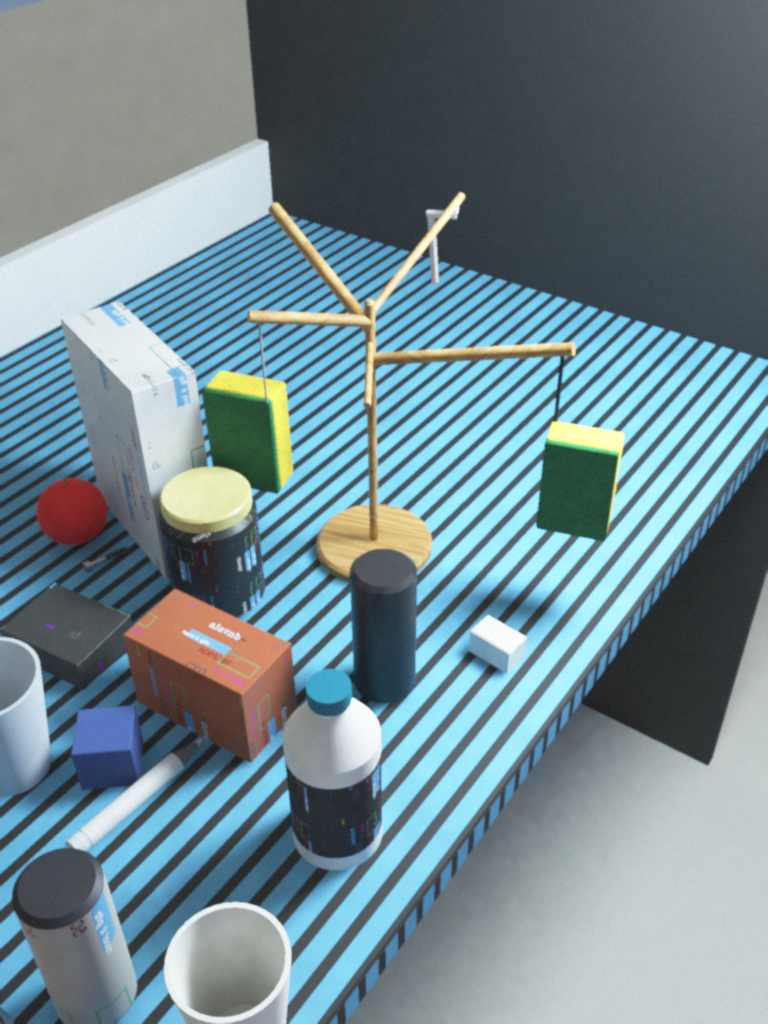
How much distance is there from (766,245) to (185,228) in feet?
2.594

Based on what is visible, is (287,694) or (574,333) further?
(574,333)

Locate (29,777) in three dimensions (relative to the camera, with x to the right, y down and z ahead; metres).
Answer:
(-0.275, 0.206, 0.835)

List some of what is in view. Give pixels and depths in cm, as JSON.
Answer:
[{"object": "can", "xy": [384, 624], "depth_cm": 84.3}]

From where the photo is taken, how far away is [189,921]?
2.112ft

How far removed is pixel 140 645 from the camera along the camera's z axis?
852mm

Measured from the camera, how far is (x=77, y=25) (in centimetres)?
519.0

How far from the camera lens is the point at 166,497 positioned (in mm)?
931

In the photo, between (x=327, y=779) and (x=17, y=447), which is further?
(x=17, y=447)

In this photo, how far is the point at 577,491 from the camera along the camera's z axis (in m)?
0.899

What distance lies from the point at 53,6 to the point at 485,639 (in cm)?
555.4

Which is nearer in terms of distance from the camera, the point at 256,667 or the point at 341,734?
the point at 341,734

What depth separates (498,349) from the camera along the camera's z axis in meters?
0.874

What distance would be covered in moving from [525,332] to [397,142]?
0.335m

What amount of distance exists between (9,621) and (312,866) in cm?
38.7

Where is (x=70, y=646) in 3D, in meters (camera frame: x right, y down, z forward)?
(-0.268, 0.115, 0.920)

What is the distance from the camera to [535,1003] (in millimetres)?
1469

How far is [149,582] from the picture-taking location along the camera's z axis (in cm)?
102.6
